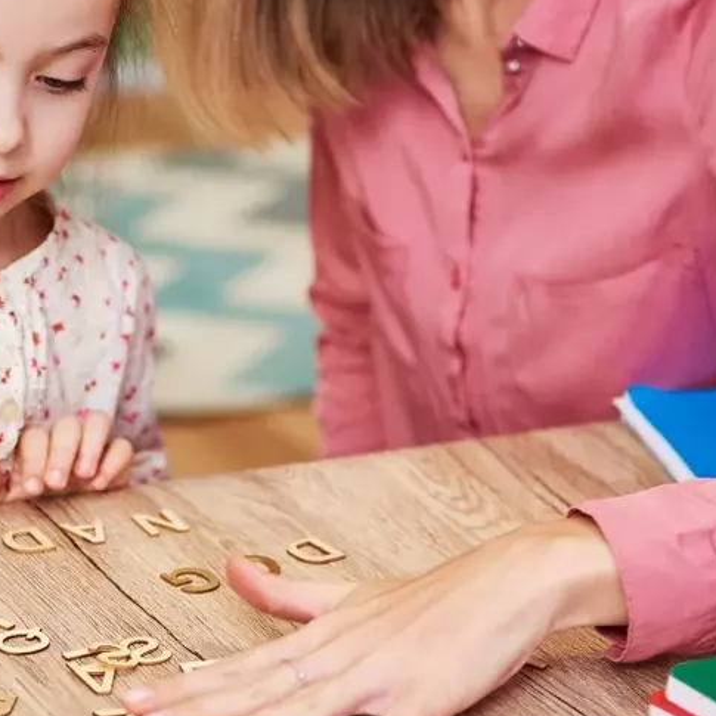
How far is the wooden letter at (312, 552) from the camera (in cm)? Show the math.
Edge pixels: (286, 547), (346, 556)
True size ≈ 3.7 cm
Apparent size = √((346 - 286)² + (556 - 547)²) = 61 px
Focal length ≈ 2010 px
Distance = focal length · true size / apparent size = 2010 · 3.7 / 61 = 121.9 cm
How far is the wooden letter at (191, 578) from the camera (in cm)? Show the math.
Edge pixels: (162, 580), (221, 580)
True size ≈ 3.5 cm
Apparent size = 221 - 162 = 59 px
Distance = focal length · true size / apparent size = 2010 · 3.5 / 59 = 119.2 cm
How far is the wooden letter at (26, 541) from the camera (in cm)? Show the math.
Edge pixels: (3, 544), (51, 539)
True size ≈ 2.9 cm
Apparent size = √((51 - 3)² + (544 - 539)²) = 48 px
Distance = focal length · true size / apparent size = 2010 · 2.9 / 48 = 121.4 cm
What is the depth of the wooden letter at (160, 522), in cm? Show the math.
Edge pixels: (130, 516), (189, 529)
True size ≈ 3.8 cm
Apparent size = √((189 - 130)² + (529 - 516)²) = 60 px
Distance = focal length · true size / apparent size = 2010 · 3.8 / 60 = 127.3 cm
